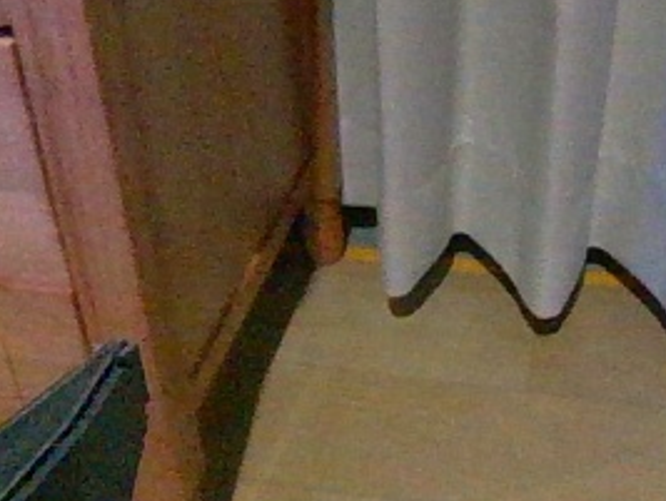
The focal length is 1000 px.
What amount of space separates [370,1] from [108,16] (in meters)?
0.398

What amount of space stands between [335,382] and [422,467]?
0.122m

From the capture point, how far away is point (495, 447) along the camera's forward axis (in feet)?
2.632

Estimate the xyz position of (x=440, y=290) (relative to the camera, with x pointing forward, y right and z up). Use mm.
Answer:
(965, 106, -38)

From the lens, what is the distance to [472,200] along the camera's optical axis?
2.933ft

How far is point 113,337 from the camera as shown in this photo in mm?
565

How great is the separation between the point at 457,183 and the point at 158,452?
38.8cm

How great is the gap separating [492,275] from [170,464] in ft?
1.469

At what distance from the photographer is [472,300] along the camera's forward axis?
3.118 ft

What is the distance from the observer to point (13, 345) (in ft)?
1.937

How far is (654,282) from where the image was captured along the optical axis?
0.889m

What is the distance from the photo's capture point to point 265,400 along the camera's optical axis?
0.868 meters

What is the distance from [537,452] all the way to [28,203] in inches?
18.01

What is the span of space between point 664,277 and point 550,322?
0.113 metres

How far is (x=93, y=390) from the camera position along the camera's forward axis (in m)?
0.095

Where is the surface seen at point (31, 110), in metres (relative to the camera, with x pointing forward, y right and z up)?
(0.487, -0.141, 0.067)

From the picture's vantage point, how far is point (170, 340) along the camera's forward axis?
584mm

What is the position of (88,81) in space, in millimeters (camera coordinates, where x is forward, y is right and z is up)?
(464, -110, 78)
